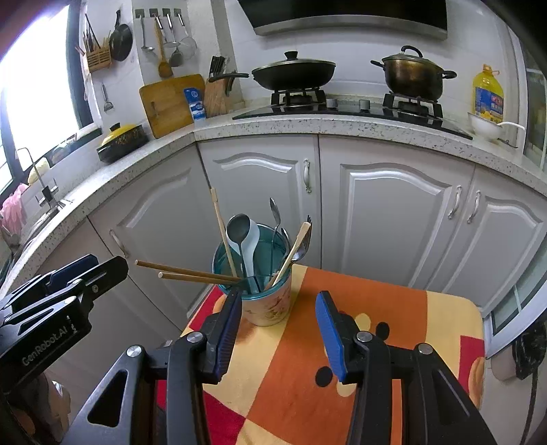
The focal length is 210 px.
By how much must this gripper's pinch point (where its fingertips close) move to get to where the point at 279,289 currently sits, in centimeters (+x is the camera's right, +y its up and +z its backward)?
(0.4, -2.7, -15.4)

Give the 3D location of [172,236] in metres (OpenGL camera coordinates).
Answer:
(-0.368, 0.025, -0.690)

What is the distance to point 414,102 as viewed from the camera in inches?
20.13

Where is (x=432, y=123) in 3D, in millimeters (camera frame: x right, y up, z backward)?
(459, 350, -411)

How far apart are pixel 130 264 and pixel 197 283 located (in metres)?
0.361

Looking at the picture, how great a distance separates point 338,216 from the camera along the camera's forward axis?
2.134ft

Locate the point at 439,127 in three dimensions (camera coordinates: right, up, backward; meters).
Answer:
(0.442, 0.310, -0.373)

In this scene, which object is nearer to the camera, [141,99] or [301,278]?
[301,278]

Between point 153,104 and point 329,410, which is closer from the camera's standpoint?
point 329,410

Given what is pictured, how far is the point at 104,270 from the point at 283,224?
687 mm

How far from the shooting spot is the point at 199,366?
0.067 m

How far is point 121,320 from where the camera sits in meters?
0.522

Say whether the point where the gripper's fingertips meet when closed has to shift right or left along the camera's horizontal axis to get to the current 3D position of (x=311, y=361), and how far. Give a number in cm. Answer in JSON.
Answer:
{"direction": "right", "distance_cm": 5.8}

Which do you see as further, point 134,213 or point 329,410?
point 134,213

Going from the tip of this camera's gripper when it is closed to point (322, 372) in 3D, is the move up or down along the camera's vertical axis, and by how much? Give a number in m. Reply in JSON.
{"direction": "down", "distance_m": 0.166}

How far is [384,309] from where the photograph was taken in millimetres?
340

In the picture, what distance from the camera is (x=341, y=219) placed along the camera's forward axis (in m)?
0.653

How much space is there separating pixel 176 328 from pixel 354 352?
892mm

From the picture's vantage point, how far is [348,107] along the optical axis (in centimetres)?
55.0

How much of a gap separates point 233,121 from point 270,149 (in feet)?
0.584

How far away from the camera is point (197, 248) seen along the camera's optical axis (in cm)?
82.4

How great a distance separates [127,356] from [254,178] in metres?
0.682

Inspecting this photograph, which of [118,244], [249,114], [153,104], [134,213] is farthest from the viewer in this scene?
[153,104]

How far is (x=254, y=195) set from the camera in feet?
2.429

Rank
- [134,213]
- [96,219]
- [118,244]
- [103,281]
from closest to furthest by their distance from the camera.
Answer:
[103,281] < [96,219] < [118,244] < [134,213]

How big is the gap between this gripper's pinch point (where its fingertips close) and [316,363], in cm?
23.5

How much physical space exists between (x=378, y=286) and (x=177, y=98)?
1.111 meters
